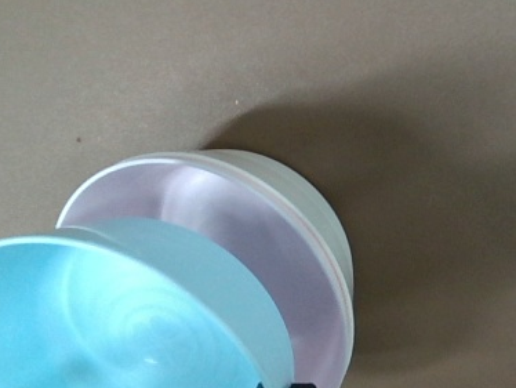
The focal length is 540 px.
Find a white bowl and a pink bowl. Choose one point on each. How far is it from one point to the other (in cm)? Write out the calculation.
White bowl: at (297, 194), depth ≈ 19.9 cm
Pink bowl: at (278, 256), depth ≈ 21.9 cm
Difference in the image plane ≈ 2.6 cm
Depth difference = 21.9 − 19.9 = 2.0 cm
Total distance = √(difference in the image plane² + depth difference²) = √(2.6² + 2.0²) = 3.3 cm
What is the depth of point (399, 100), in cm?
19.5
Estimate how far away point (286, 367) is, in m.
0.16
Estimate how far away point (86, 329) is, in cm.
19.5
